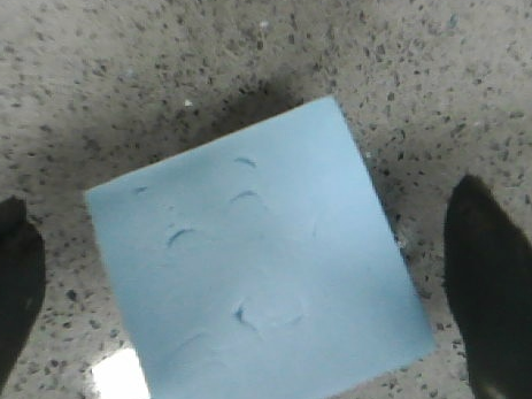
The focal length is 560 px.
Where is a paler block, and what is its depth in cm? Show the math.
Position in the image: (257, 276)
Opposite edges: (124, 326), (389, 223)
Size in pixels = √((389 - 124)² + (326 - 223)²) = 284 px
Actual size ≈ 5.9 cm
Distance = focal length · actual size / size in pixels = 560 · 5.9 / 284 = 11.6 cm
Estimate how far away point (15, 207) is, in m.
0.091
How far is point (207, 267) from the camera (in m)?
0.118
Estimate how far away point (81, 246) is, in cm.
17.8
